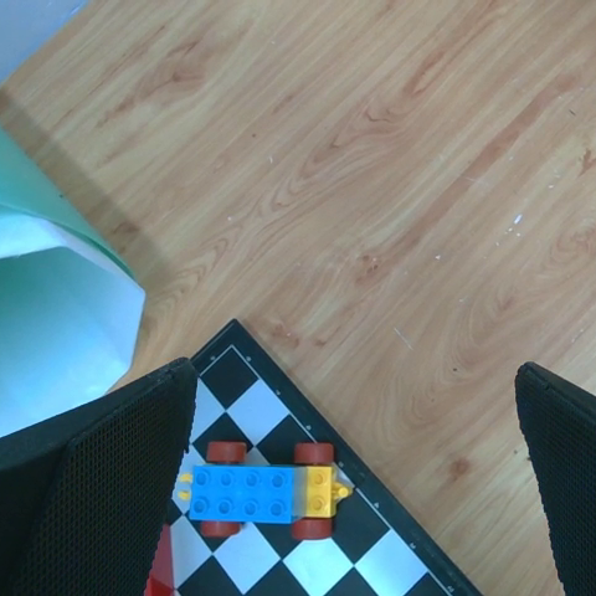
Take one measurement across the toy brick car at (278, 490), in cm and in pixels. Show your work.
Physical span ≈ 9.9 cm
Opposite edges: (191, 489), (350, 492)
Apparent span = sqrt((350 - 191)^2 + (492 - 489)^2) = 159 px
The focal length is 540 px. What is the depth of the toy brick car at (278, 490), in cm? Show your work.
Depth = focal length * physical span / apparent span = 540 * 9.9 / 159 = 33.6 cm
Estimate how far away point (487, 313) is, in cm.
41.0
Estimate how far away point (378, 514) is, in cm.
36.6
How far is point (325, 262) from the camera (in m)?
0.443
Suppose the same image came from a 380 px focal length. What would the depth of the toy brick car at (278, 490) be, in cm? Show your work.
Depth = focal length * physical span / apparent span = 380 * 9.9 / 159 = 23.7 cm
